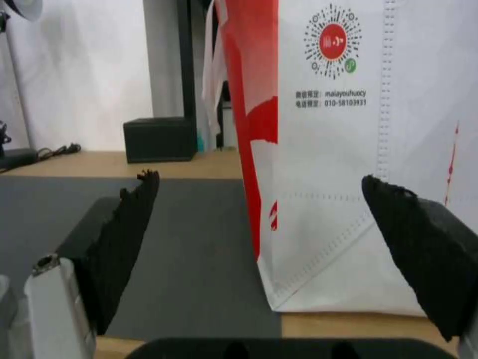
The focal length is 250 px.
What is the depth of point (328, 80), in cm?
20.2
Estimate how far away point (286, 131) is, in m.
0.215
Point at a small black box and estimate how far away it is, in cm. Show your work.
Position in the image: (167, 138)
Endpoints: (125, 141), (196, 138)
Span in the image = √((196 - 125)² + (141 - 138)²) = 71 px
Real span ≈ 21.2 cm
Depth = focal length × real span / span in the image = 250 × 21.2 / 71 = 74.6 cm
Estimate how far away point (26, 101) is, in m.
0.969
